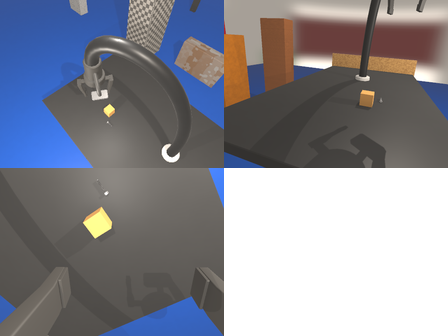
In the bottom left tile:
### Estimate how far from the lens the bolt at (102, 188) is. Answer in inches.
15.9 inches

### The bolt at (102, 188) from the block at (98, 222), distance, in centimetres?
8.0 centimetres

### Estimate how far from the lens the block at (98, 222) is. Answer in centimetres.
39.9 centimetres

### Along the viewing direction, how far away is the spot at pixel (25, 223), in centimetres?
45.7 centimetres

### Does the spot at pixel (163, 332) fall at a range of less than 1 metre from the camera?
No

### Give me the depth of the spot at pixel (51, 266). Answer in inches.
20.3 inches

